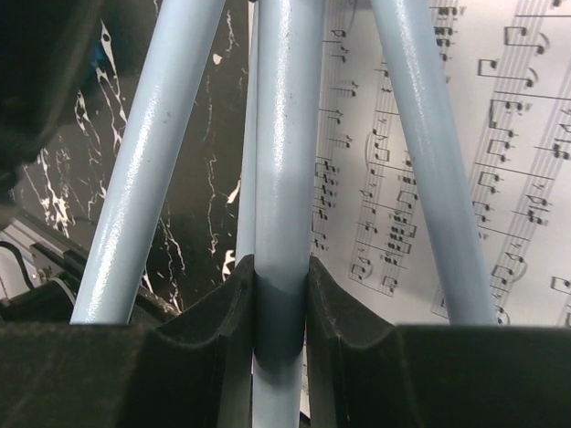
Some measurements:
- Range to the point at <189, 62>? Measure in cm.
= 8.8
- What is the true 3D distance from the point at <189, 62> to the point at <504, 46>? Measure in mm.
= 97
